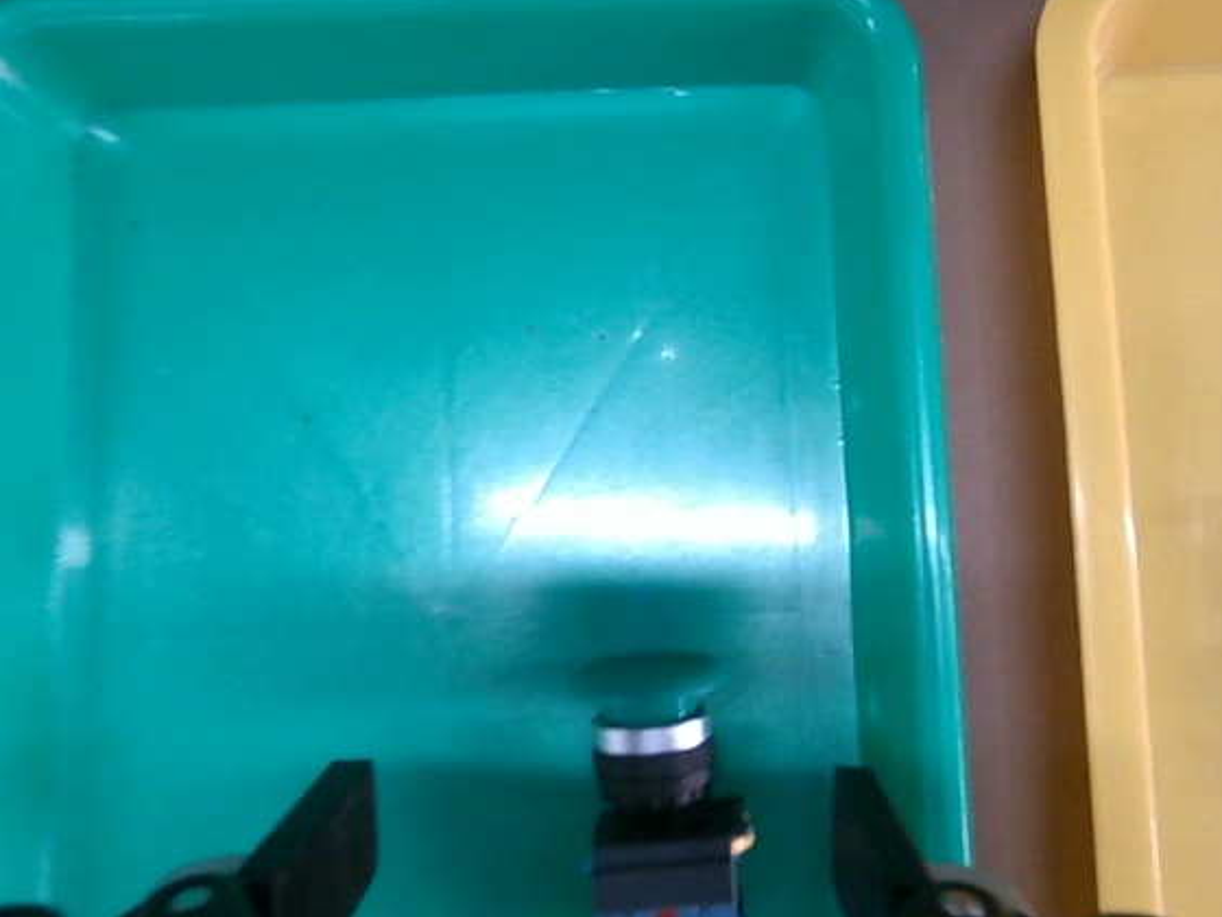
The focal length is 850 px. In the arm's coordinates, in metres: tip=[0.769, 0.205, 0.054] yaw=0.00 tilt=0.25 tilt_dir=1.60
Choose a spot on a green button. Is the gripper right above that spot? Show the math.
Green button: at (664, 835)
Going straight down, the gripper lands at: (620, 763)
Gap right in the image: about 0.010 m
Gap up in the image: about -0.015 m
Image right, in the arm's axes = (cos(yaw), sin(yaw)) = (cos(0.00), sin(0.00)) = (1.000, 0.000)
Image up, in the arm's axes = (-sin(yaw), cos(yaw)) = (0.000, 1.000)
Move = gap right * image right + gap up * image up = 0.010 * (1.000, 0.000) + (-0.015) * (0.000, 1.000) = (0.010, -0.015) m
Goal = tip + move = (0.769, 0.205) + (0.010, -0.015) = (0.779, 0.190) m
Distance to move = sqrt(0.010^2 + (-0.015)^2) = 0.018 m
Lined up (within 0.02 m)? 0.018 < 0.02, so yes
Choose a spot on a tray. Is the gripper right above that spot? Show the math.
Tray: at (400, 394)
Going straight down, the gripper lands at: (620, 763)
Gap right in the image: about -0.061 m
Gap up in the image: about 0.095 m
Image right, in the arm's axes = (cos(yaw), sin(yaw)) = (cos(0.00), sin(0.00)) = (1.000, 0.000)
Image up, in the arm's axes = (-sin(yaw), cos(yaw)) = (0.000, 1.000)
Move = gap right * image right + gap up * image up = -0.061 * (1.000, 0.000) + 0.095 * (0.000, 1.000) = (-0.061, 0.095) m
Goal = tip + move = (0.769, 0.205) + (-0.061, 0.095) = (0.708, 0.300) m
Distance to move = sqrt((-0.061)^2 + 0.095^2) = 0.113 m
Lined up (within 0.02 m)? 0.113 >= 0.02, so no
